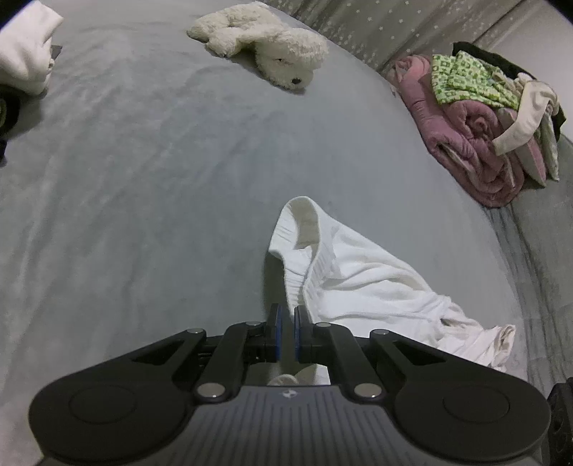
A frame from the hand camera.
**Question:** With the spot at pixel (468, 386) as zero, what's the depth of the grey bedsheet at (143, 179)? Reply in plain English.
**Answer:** The front-to-back separation from the spot at pixel (468, 386) back to the grey bedsheet at (143, 179) is 5.6 inches.

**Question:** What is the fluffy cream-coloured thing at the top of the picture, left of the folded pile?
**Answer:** A stuffed toy

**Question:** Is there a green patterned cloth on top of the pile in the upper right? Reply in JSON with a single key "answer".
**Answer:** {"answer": "yes"}

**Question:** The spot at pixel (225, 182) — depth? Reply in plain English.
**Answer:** The z-distance from the camera to the spot at pixel (225, 182) is 9.5 inches.

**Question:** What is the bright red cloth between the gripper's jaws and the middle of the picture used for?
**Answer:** The cloth there is white, not bright red, and the photo doesn't show what it is used for.

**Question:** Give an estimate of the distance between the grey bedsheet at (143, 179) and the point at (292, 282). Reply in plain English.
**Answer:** Between the grey bedsheet at (143, 179) and the point at (292, 282), the distance is 5.8 inches.

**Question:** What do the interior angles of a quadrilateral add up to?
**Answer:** The interior angles of a quadrilateral add up to 360 degrees.

